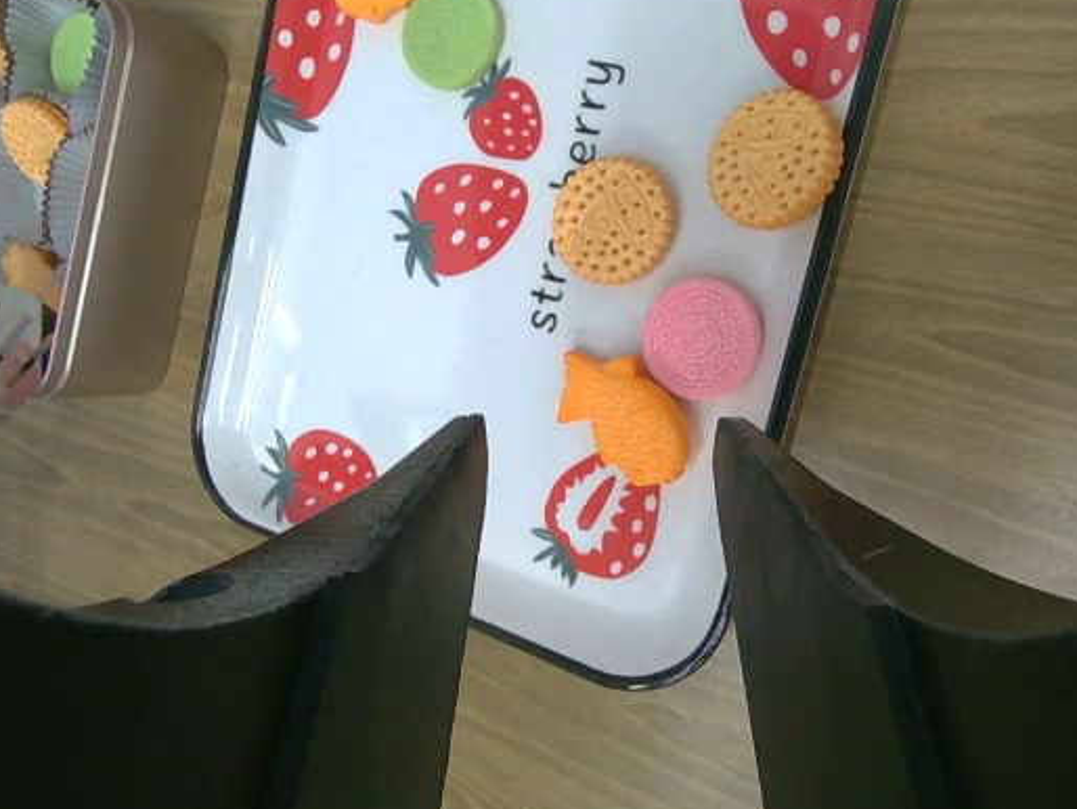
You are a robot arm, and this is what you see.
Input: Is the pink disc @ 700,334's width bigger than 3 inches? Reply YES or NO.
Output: NO
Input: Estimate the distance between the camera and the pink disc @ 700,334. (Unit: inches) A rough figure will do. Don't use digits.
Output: Twelve inches
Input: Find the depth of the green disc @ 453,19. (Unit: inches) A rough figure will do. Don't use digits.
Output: Thirteen inches
